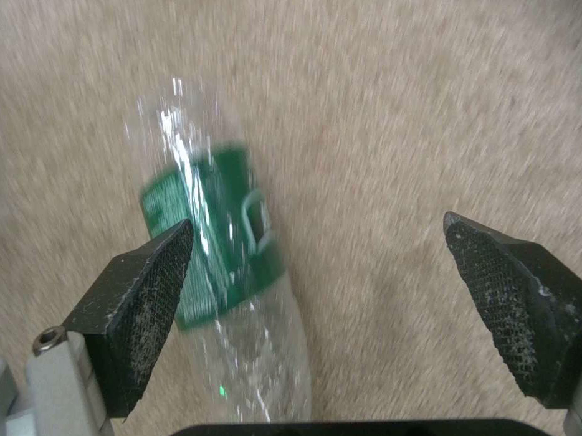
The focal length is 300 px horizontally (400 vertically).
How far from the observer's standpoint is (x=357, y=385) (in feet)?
0.65

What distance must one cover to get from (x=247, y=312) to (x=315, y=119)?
103mm

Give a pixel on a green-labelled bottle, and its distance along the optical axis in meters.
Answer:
(224,288), 0.161 meters

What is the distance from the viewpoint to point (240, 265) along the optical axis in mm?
164

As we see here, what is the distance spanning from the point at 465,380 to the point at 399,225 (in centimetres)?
8.8

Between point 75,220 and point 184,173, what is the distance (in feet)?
0.35

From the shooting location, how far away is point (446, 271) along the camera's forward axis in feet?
0.64

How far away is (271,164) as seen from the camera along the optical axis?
201mm

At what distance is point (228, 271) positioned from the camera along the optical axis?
0.16m

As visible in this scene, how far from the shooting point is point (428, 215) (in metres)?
0.19

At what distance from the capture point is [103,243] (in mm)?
205

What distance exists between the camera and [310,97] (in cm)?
19.9

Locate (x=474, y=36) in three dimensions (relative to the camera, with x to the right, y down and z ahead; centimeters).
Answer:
(12.0, -8.9, 19.4)

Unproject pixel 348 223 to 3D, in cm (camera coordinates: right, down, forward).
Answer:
(3.7, 0.3, 19.8)

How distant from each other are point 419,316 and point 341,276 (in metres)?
0.05
